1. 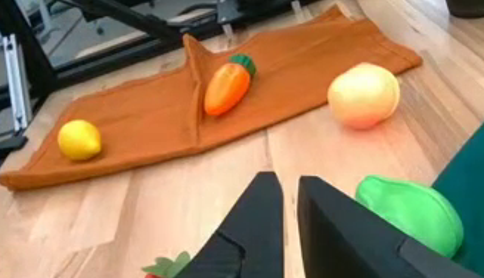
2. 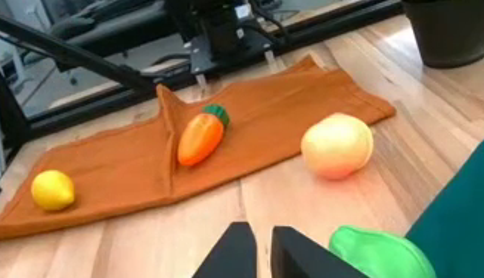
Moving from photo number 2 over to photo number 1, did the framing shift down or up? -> Down
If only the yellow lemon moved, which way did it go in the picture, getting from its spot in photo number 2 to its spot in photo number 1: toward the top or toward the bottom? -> Toward the top
